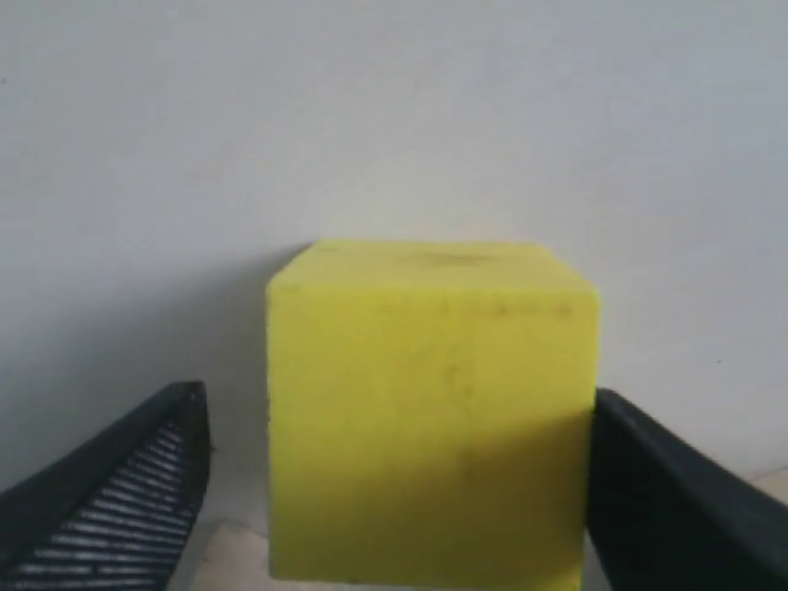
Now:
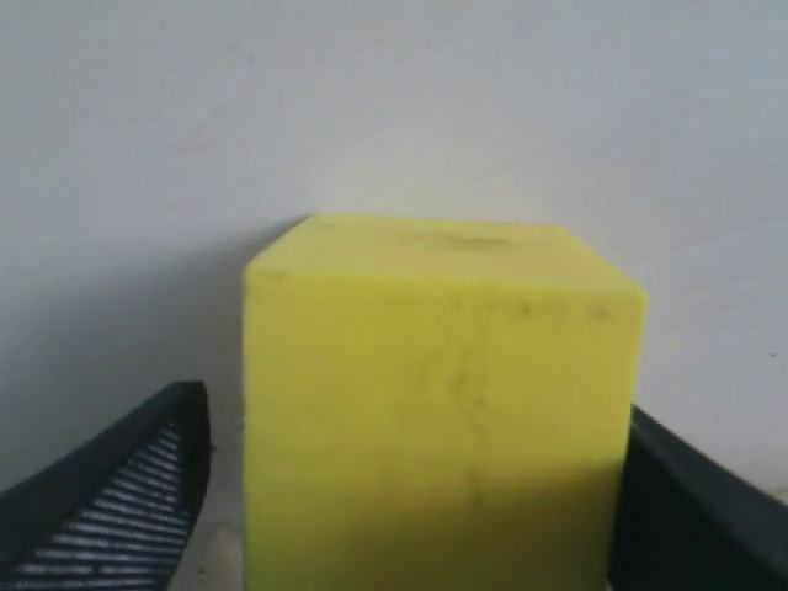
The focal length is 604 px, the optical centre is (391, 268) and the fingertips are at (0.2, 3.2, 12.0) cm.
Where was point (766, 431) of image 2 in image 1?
[721, 428]
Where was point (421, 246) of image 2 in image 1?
[416, 263]
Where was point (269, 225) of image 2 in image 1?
[274, 251]
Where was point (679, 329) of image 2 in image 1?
[638, 337]
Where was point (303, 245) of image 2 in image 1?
[308, 263]
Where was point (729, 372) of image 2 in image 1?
[684, 376]
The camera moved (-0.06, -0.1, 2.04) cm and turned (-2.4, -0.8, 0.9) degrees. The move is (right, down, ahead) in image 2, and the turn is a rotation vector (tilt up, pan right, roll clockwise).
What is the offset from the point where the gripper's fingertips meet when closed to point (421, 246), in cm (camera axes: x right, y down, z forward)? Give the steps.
Match in image 1: (416, 263)
Lens distortion: small
Corrected for the turn = (416, 263) rotated by (2.4, 0.8, -0.9) degrees = (424, 237)
Disparity in y = 237 - 246 = -9 px, too small to triangulate
Depth by eye ~ 10.7 cm
Right of the camera = (x - centre x) * depth / focal length = (421 - 391) * 10.7 / 604 = 0.5 cm
Down from the camera = (y - centre y) * depth / focal length = (246 - 268) * 10.7 / 604 = -0.4 cm
From the fingertips = (right, down, depth) - fingertips = (0.5, -0.4, 10.7) - (0.2, 3.2, 12.0) = (0.3, -3.6, -1.3) cm
Would closing now pinch that exact spot? no
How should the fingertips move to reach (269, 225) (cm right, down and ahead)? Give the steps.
Match in image 1: (274, 251)
Lens distortion: small
Corrected for the turn = (274, 251) rotated by (2.4, 0.8, -0.9) degrees = (282, 227)
Disparity in x = 282 - 269 = 13 px
Pixels from centre = 282 - 391 = -109 px
Depth = (focal length * move right - pixels from centre * move ahead) / disparity = (604 * (-0.06) - (-109) * 2.04) / 13 = (-36.24 - (-222.36)) / 13 = 186.12 / 13 = 14.3 cm
Right of the camera = (x - centre x) * depth / focal length = (269 - 391) * 14.3 / 604 = -2.9 cm
Down from the camera = (y - centre y) * depth / focal length = (225 - 268) * 14.3 / 604 = -1.0 cm
From the fingertips = (right, down, depth) - fingertips = (-2.9, -1.0, 14.3) - (0.2, 3.2, 12.0) = (-3.1, -4.2, 2.3) cm
Would closing now pinch that exact spot? no
